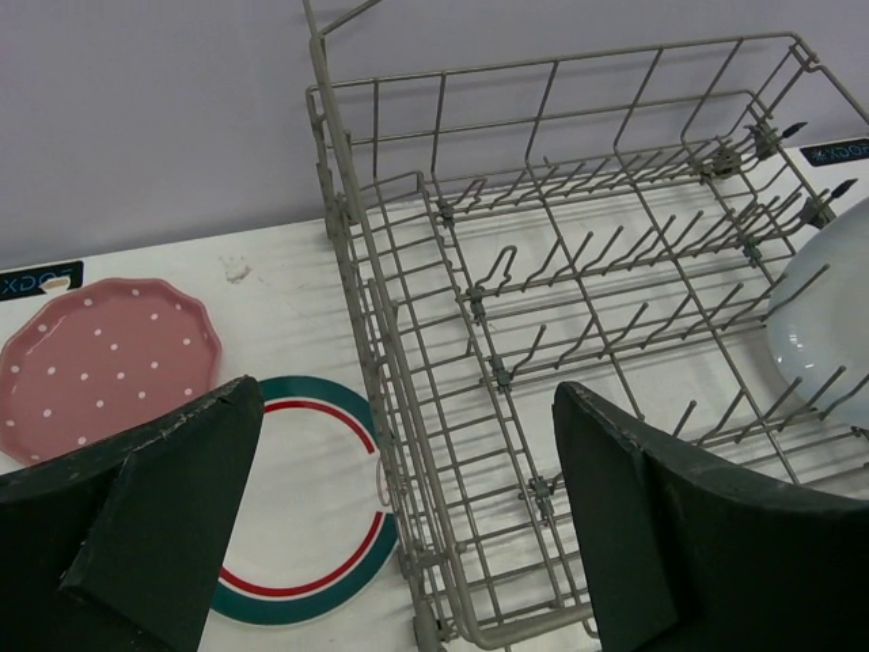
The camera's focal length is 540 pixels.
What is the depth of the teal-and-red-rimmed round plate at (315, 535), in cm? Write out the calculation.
Physical size ~ 19.2 cm
Edge pixels: (292, 623), (345, 387)
Apparent size = sqrt((345 - 292)**2 + (623 - 387)**2) = 242 px
Distance = focal length * physical size / apparent size = 540 * 19.2 / 242 = 42.8 cm
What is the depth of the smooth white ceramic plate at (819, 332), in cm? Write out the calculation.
Physical size ~ 15.4 cm
Edge pixels: (818, 234), (818, 408)
Apparent size = 408 - 234 = 174 px
Distance = focal length * physical size / apparent size = 540 * 15.4 / 174 = 47.8 cm
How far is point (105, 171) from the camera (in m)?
0.469
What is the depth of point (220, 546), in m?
0.123
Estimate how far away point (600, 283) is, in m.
0.555
